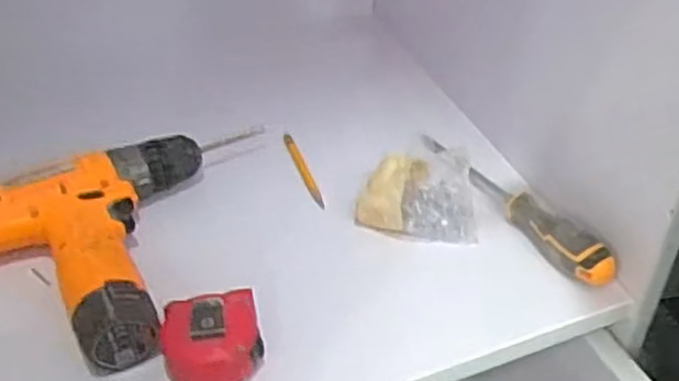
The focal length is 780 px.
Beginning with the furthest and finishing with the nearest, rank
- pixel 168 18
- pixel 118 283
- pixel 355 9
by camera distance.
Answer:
pixel 355 9
pixel 168 18
pixel 118 283

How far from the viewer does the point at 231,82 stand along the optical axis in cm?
81.3

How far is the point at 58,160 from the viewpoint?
0.628 meters

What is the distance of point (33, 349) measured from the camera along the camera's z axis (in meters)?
0.538

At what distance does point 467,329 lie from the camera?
68.1cm

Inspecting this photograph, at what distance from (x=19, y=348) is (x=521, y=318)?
41.0 centimetres

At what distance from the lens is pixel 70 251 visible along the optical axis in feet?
1.817

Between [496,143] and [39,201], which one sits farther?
[496,143]

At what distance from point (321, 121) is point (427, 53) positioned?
0.149 meters

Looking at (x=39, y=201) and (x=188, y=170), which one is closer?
(x=39, y=201)

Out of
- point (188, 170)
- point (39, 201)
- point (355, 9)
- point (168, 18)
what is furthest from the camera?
point (355, 9)

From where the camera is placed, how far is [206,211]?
63.7cm

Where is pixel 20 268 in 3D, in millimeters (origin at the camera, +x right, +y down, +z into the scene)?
(-232, 57, 599)

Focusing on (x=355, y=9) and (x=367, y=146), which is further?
(x=355, y=9)

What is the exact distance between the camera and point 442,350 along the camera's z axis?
665 mm

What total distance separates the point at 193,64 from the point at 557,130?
0.367 meters

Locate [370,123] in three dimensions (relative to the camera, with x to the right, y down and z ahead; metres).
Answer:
(0.031, -0.064, 0.750)

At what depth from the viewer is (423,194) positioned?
63.3 cm

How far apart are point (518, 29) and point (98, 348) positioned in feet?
1.393

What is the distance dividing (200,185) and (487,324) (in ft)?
0.915

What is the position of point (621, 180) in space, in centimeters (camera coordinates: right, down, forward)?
(21.7, -0.8, 58.0)

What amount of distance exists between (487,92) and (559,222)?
0.581 ft

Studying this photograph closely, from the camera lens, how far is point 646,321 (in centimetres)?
59.5
